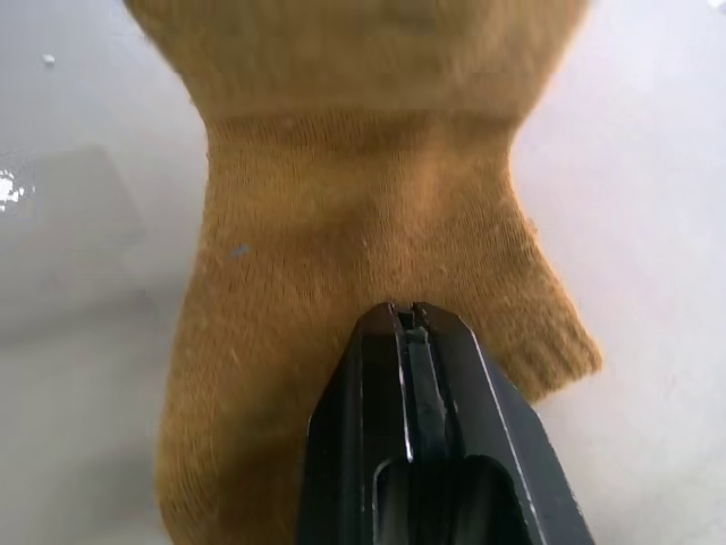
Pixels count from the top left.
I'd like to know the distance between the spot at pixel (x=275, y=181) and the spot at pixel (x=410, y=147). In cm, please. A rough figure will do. 3 centimeters
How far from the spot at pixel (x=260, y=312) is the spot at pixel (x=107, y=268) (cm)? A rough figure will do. 5 centimeters
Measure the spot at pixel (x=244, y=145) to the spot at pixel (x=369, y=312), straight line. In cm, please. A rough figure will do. 5 centimeters
